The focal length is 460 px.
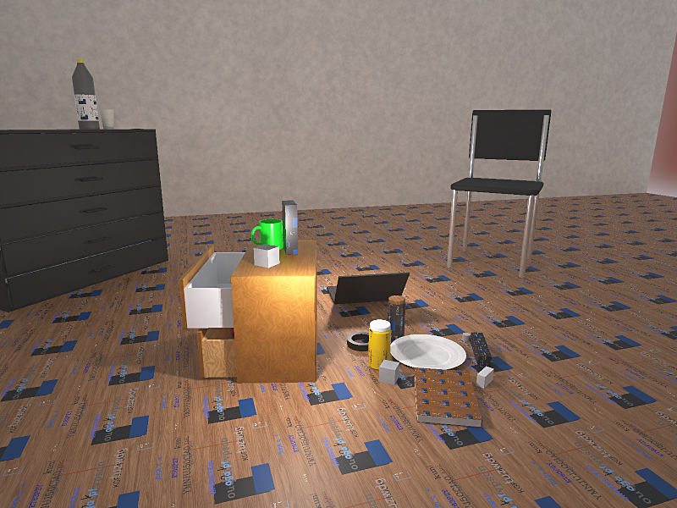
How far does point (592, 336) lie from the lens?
173.1 cm

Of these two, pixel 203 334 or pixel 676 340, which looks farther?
pixel 676 340

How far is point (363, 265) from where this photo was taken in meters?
2.586

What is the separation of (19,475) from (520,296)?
6.343 ft

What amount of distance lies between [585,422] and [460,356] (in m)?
0.416

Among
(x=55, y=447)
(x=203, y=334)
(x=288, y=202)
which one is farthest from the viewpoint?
(x=288, y=202)

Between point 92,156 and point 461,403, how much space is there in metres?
1.934

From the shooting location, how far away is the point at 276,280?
1.317m

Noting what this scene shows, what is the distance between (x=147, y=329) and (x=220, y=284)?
33.8 cm

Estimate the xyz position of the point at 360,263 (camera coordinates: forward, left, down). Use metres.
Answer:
(2.617, -0.123, 0.056)

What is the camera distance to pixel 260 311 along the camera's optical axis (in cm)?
134.1

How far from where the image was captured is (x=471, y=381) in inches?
54.24

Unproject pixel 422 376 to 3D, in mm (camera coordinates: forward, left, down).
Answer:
(1402, -257, 374)

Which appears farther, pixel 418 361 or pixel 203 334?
pixel 418 361

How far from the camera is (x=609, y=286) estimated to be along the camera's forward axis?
2272 mm

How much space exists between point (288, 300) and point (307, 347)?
16.2 centimetres

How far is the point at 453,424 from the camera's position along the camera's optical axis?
121.4cm

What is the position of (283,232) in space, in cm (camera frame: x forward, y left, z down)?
(156.8, 18.7, -7.4)

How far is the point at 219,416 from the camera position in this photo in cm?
124.4

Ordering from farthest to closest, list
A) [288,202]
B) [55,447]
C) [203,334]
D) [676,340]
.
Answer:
[676,340], [288,202], [203,334], [55,447]

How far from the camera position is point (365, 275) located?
74.71 inches

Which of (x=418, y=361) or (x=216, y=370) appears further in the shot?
(x=418, y=361)

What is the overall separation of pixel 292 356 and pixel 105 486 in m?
0.568
